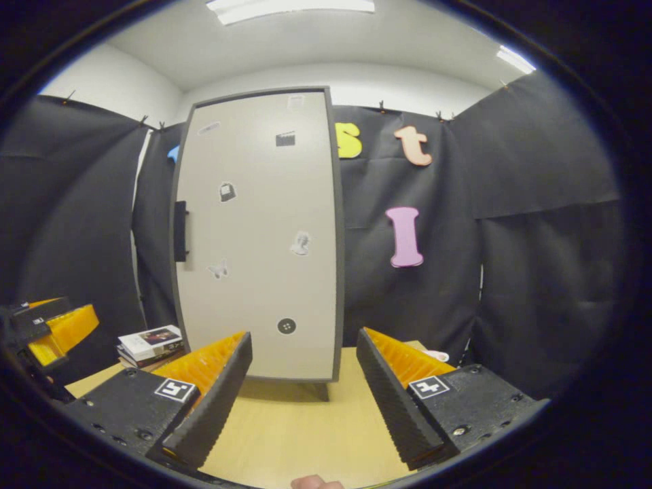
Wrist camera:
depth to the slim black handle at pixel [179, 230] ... 40.8cm
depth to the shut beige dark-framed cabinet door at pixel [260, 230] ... 42.5cm
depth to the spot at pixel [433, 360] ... 9.2cm
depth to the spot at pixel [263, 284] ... 42.6cm
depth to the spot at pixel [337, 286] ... 43.7cm
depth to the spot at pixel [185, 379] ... 6.7cm
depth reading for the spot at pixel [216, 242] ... 42.1cm
